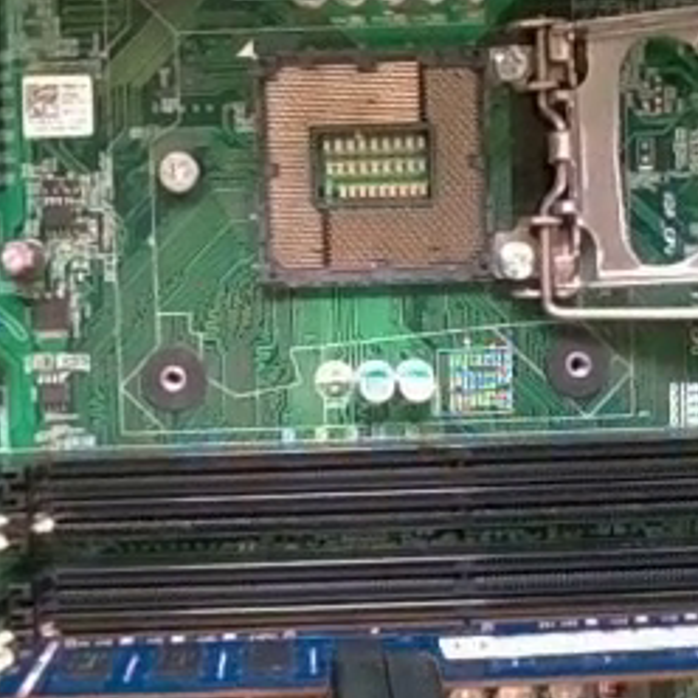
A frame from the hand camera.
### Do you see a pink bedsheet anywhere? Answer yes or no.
no

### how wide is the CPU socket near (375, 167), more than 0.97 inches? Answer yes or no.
yes

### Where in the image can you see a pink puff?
not in frame

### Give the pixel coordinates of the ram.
(220, 657)

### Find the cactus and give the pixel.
cactus not found

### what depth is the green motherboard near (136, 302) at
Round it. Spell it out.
eight inches

